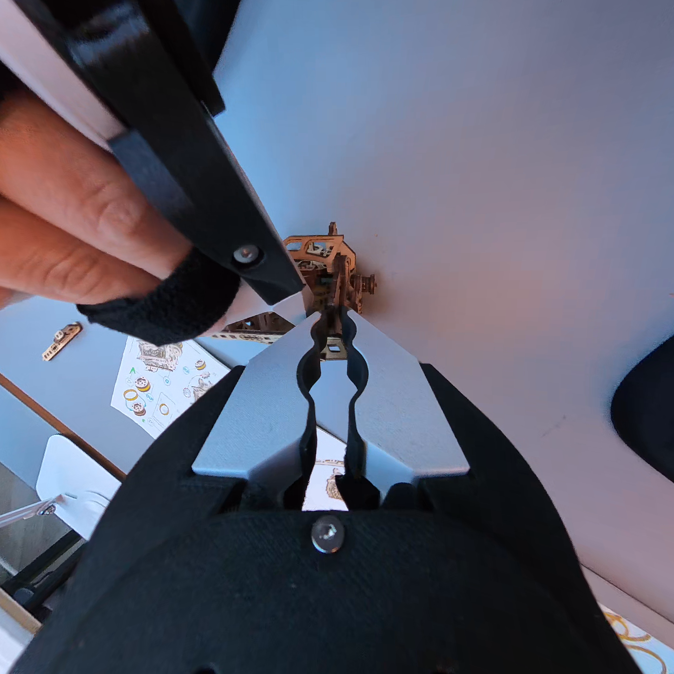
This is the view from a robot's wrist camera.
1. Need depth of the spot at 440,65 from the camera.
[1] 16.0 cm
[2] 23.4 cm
1
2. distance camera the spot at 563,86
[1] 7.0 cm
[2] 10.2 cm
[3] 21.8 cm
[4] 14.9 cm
4
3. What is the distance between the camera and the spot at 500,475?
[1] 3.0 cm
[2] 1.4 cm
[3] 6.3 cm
3
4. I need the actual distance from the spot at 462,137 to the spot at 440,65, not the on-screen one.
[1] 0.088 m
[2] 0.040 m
2
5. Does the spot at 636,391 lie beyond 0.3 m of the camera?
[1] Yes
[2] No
2
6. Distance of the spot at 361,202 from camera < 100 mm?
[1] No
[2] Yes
1
